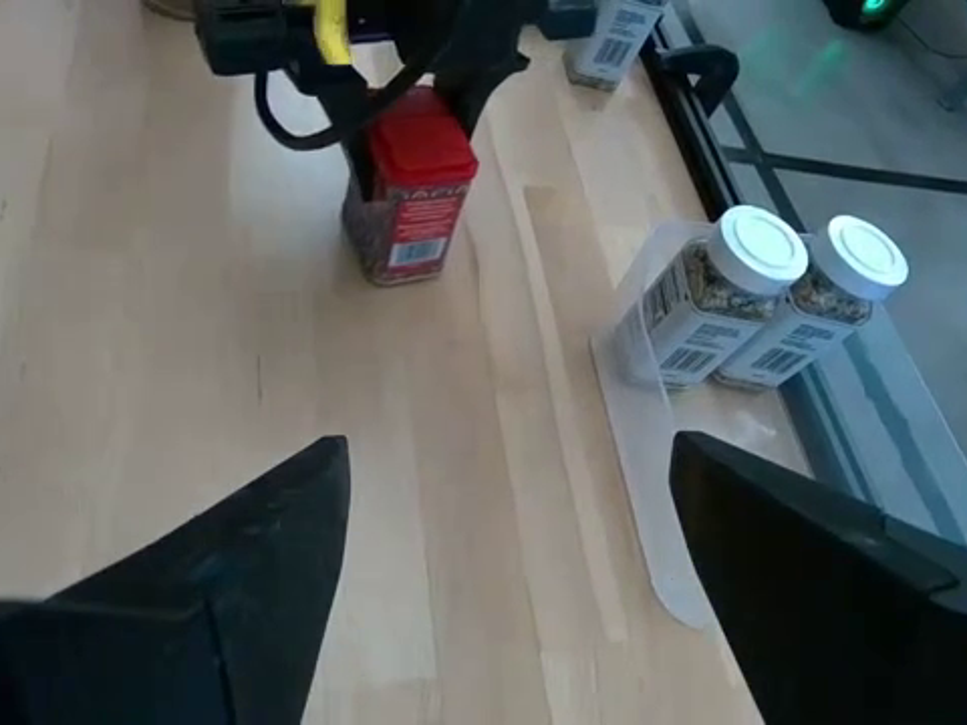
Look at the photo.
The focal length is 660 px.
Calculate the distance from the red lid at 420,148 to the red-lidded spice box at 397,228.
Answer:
Around 0.039 m.
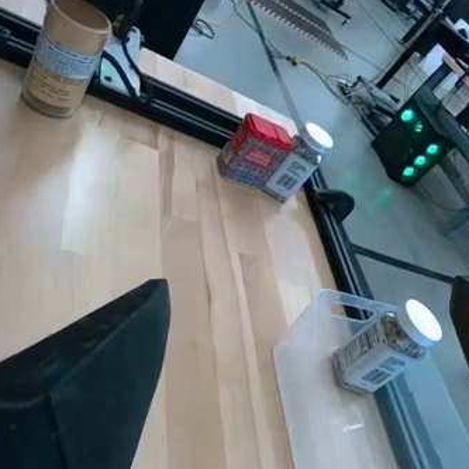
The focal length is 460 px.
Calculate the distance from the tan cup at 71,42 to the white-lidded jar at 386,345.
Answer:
Around 0.411 m.
